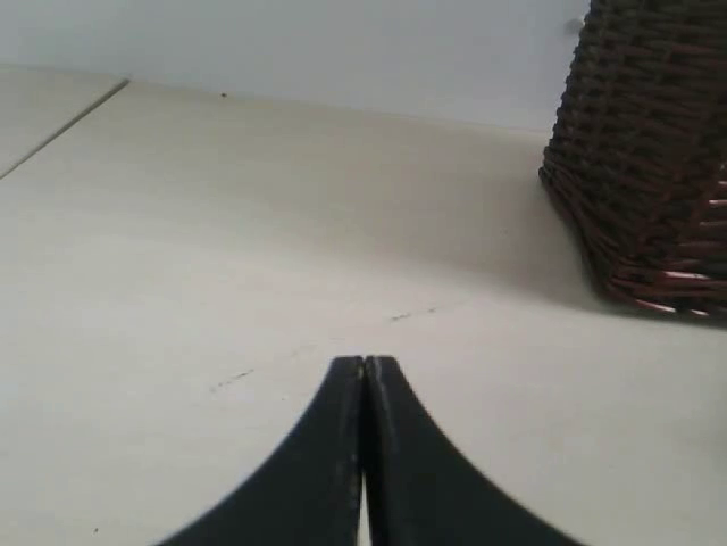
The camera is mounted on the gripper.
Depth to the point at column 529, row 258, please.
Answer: Approximately 452 mm.
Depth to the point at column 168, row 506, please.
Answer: Approximately 266 mm.
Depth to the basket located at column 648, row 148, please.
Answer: Approximately 380 mm.
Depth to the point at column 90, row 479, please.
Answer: Approximately 274 mm.
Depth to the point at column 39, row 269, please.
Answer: Approximately 394 mm.
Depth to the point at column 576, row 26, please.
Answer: Approximately 597 mm.
